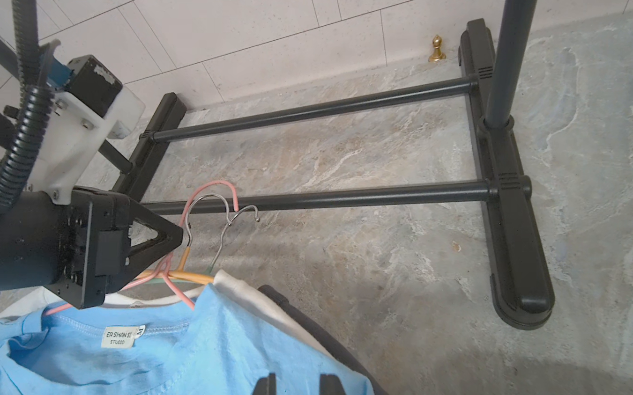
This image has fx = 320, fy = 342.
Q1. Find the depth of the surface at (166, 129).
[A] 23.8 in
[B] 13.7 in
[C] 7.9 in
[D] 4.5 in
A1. [A]

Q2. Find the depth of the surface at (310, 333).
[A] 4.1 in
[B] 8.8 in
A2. [B]

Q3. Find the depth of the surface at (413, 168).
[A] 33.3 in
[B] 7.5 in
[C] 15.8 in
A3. [C]

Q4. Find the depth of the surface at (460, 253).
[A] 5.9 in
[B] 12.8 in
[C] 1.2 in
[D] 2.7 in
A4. [B]

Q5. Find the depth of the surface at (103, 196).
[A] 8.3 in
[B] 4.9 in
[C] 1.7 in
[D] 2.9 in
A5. [A]

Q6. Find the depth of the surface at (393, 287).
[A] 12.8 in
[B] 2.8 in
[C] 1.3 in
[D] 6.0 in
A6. [A]

